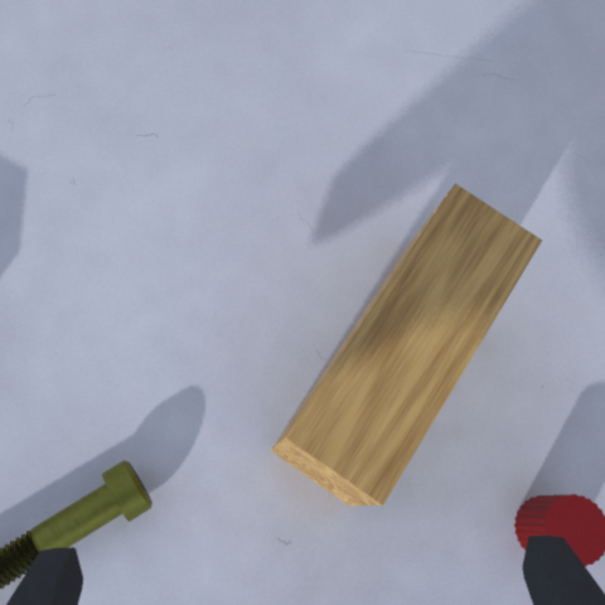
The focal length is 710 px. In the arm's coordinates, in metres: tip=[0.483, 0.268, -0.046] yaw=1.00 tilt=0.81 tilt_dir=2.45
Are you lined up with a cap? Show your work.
Cap: pixel (566, 523)
Going straight down, the gripper lands at: (274, 542)
Error right in the image ~ 0.064 m
Error up in the image ~ 0.003 m
Image right, in the arm's axes = (cos(yaw), sin(yaw)) = (cos(1.00), sin(1.00)) = (0.540, 0.841)
Image up, in the arm's axes = (-sin(yaw), cos(yaw)) = (-0.841, 0.540)
Move = error right * image right + error up * image up = 0.064 * (0.540, 0.841) + 0.003 * (-0.841, 0.540) = (0.032, 0.055) m
Goal = tip + move = (0.483, 0.268) + (0.032, 0.055) = (0.515, 0.323) m
Distance to move = sqrt(0.032**2 + 0.055**2) = 0.064 m
Lined up (within 0.02 m)? 0.064 >= 0.02, so no
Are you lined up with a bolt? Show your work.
Bolt: pixel (47, 536)
Going straight down, the gripper lands at: (274, 542)
Error right in the image ~ -0.049 m
Error up in the image ~ 0.003 m
Image right, in the arm's axes = (cos(yaw), sin(yaw)) = (cos(1.00), sin(1.00)) = (0.540, 0.841)
Image up, in the arm's axes = (-sin(yaw), cos(yaw)) = (-0.841, 0.540)
Move = error right * image right + error up * image up = -0.049 * (0.540, 0.841) + 0.003 * (-0.841, 0.540) = (-0.029, -0.040) m
Goal = tip + move = (0.483, 0.268) + (-0.029, -0.040) = (0.454, 0.228) m
Distance to move = sqrt((-0.029)**2 + (-0.040)**2) = 0.049 m
Lined up (within 0.02 m)? 0.049 >= 0.02, so no
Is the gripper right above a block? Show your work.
Block: pixel (407, 351)
Going straight down, the gripper lands at: (274, 542)
Error right in the image ~ 0.025 m
Error up in the image ~ 0.037 m
Image right, in the arm's axes = (cos(yaw), sin(yaw)) = (cos(1.00), sin(1.00)) = (0.540, 0.841)
Image up, in the arm's axes = (-sin(yaw), cos(yaw)) = (-0.841, 0.540)
Move = error right * image right + error up * image up = 0.025 * (0.540, 0.841) + 0.037 * (-0.841, 0.540) = (-0.018, 0.041) m
Goal = tip + move = (0.483, 0.268) + (-0.018, 0.041) = (0.465, 0.309) m
Distance to move = sqrt((-0.018)**2 + 0.041**2) = 0.045 m
Lined up (within 0.02 m)? 0.045 >= 0.02, so no
